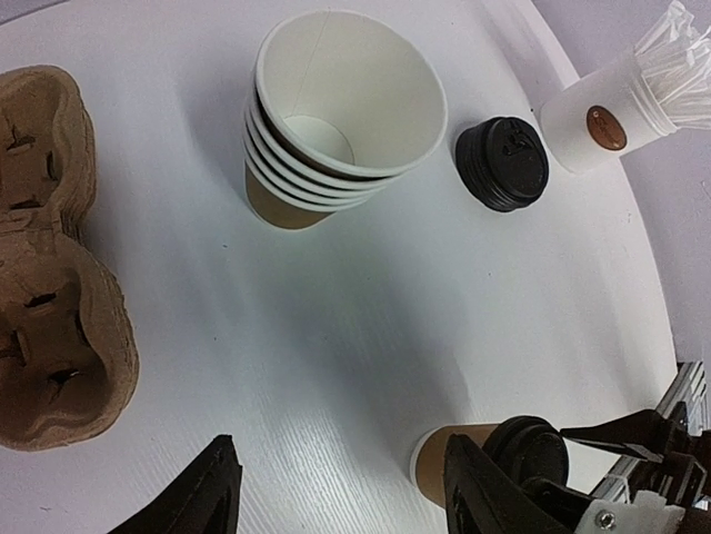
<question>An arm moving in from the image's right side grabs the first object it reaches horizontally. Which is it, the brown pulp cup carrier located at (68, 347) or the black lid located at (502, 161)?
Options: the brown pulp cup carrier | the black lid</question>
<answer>the black lid</answer>
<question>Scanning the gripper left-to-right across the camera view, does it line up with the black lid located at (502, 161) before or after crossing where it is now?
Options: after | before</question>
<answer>after</answer>
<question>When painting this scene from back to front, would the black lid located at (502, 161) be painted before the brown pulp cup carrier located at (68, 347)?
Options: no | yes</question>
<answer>yes</answer>
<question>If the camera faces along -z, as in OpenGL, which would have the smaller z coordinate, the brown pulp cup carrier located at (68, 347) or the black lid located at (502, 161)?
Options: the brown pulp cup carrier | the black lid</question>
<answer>the black lid</answer>
